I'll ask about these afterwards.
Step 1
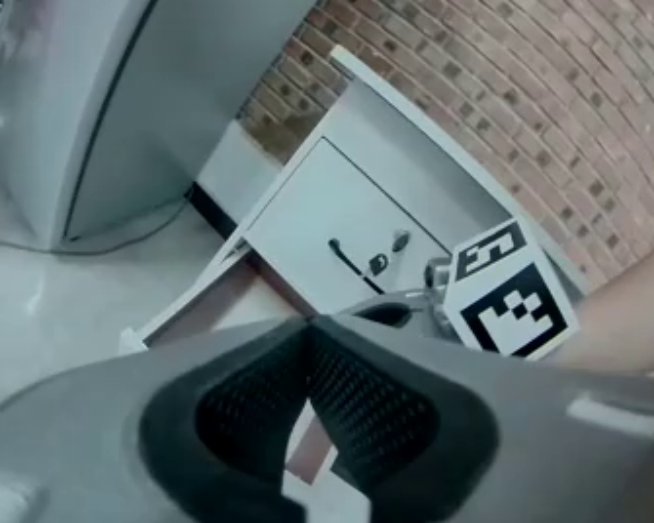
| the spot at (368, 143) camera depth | 12.4 in |
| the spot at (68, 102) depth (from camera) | 13.5 in |
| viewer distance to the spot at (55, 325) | 21.1 in |
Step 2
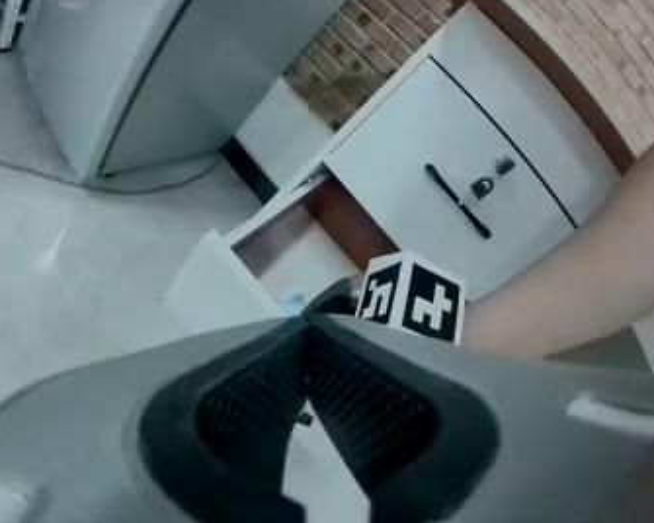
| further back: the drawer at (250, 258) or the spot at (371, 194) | the drawer at (250, 258) |
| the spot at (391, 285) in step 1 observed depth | 15.2 in |
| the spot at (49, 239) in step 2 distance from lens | 18.1 in |
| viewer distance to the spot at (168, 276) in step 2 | 25.9 in |
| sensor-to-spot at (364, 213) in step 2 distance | 19.1 in |
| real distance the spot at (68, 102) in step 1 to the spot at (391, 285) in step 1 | 23.5 in |
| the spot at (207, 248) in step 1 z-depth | 40.2 in |
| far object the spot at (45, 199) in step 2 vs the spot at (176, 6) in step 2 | the spot at (45, 199) in step 2 |
